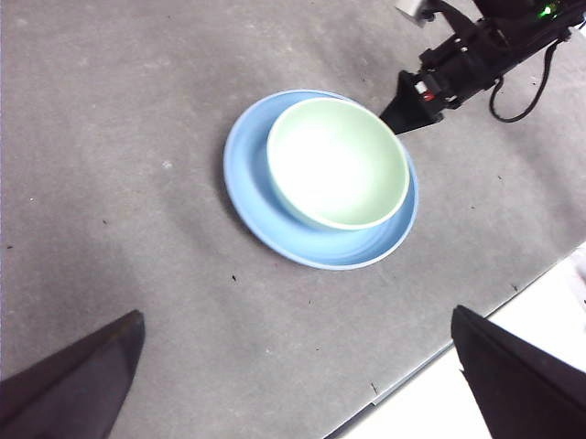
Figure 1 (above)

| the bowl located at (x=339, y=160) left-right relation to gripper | Right. |
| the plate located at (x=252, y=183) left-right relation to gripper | Left. |
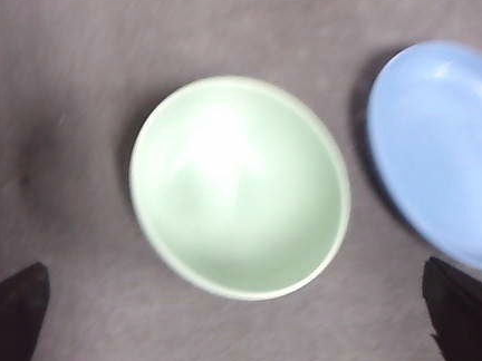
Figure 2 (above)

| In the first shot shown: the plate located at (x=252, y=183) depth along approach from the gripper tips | 29 cm. |
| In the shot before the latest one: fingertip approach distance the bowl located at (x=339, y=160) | 34 cm. |
